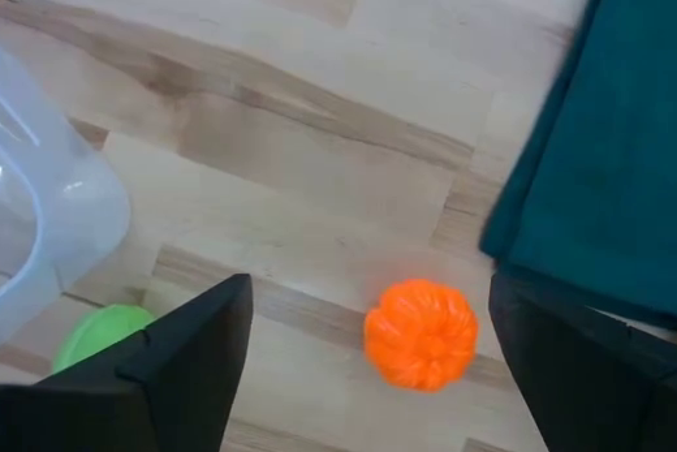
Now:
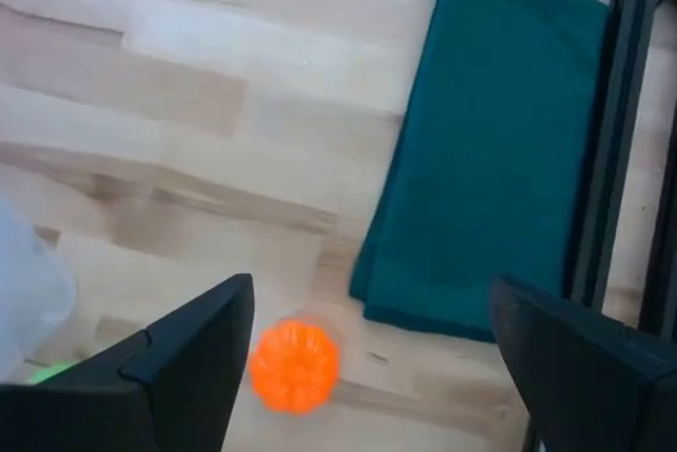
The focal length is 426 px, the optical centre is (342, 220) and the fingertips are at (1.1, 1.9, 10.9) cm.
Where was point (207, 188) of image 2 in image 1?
[310, 93]
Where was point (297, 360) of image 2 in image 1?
[436, 331]
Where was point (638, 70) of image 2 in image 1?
out of view
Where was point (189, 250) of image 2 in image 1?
[281, 173]
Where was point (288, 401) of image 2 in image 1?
[420, 377]
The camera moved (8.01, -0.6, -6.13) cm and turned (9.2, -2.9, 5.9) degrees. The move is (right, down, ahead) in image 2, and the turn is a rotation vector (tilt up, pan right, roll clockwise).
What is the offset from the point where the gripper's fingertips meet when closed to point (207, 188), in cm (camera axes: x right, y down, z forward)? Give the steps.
Same point in image 1: (310, 93)
Lens distortion: small
Corrected for the turn = (310, 93) rotated by (-9.2, 2.9, -5.9) degrees = (323, 168)
Shift in x = 323 − 207 = 116 px
Pixels from centre = 323 − 342 = -19 px
Depth = (focal length × move right − pixels from centre × move ahead) ÷ shift = (426 × 8.01 − (-19) × (-6.13)) ÷ 116 = (3412.26 − 116.47) ÷ 116 = 3295.79 ÷ 116 = 28.4 cm
Right of the camera = (x − centre x) × depth ÷ focal length = (207 − 342) × 28.4 ÷ 426 = -9.0 cm
Down from the camera = (y − centre y) × depth ÷ focal length = (188 − 220) × 28.4 ÷ 426 = -2.1 cm
From the fingertips = (right, down, depth) − fingertips = (-9.0, -2.1, 28.4) − (1.1, 1.9, 10.9) = (-10.1, -4.0, 17.5) cm
Would closing now pinch that exact spot? no
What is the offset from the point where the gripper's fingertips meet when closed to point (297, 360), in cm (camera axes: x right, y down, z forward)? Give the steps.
Same point in image 1: (436, 331)
Lens distortion: small
Corrected for the turn = (436, 331) rotated by (-9.2, 2.9, -5.9) degrees = (480, 397)
Shift in x = 480 − 297 = 183 px
Pixels from centre = 480 − 342 = 138 px
Depth = (focal length × move right − pixels from centre × move ahead) ÷ shift = (426 × 8.01 − 138 × (-6.13)) ÷ 183 = (3412.26 − (-845.94)) ÷ 183 = 4258.2 ÷ 183 = 23.3 cm
Right of the camera = (x − centre x) × depth ÷ focal length = (297 − 342) × 23.3 ÷ 426 = -2.5 cm
Down from the camera = (y − centre y) × depth ÷ focal length = (360 − 220) × 23.3 ÷ 426 = 7.7 cm
From the fingertips = (right, down, depth) − fingertips = (-2.5, 7.7, 23.3) − (1.1, 1.9, 10.9) = (-3.6, 5.8, 12.4) cm
Would closing now pinch that exact spot? no
